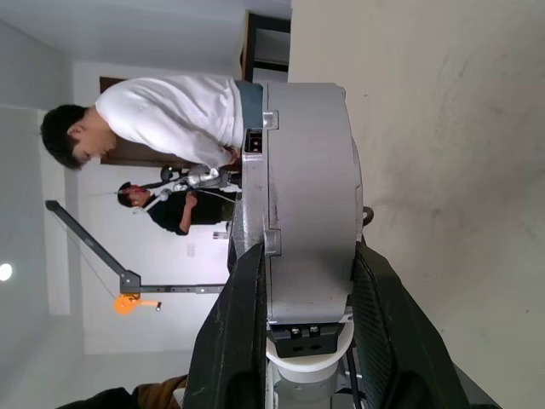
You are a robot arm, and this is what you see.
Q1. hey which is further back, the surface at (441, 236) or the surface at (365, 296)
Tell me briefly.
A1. The surface at (441, 236) is the farther one.

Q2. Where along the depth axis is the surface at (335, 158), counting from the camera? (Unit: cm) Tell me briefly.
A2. The camera is 8.8 centimetres from the surface at (335, 158).

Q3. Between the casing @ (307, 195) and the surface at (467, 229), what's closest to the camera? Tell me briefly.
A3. The casing @ (307, 195) is nearer the lens.

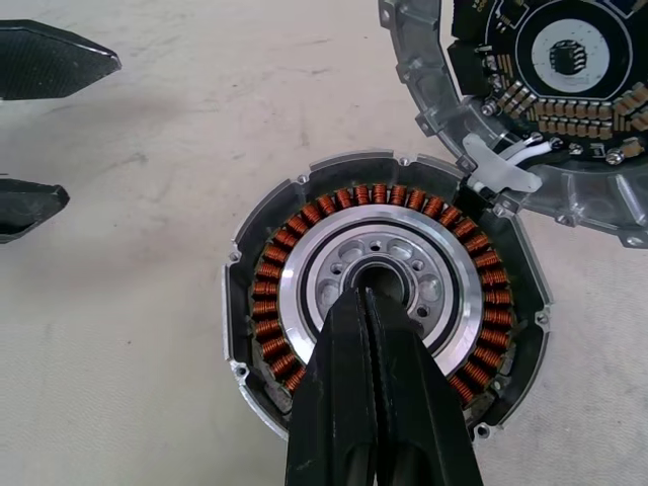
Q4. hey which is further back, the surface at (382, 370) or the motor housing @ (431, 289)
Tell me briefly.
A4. The motor housing @ (431, 289) is the farther one.

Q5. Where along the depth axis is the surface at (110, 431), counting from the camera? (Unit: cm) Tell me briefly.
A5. The camera is 12.4 centimetres from the surface at (110, 431).

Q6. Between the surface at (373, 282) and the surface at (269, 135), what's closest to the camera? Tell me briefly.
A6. The surface at (373, 282) is nearer the lens.

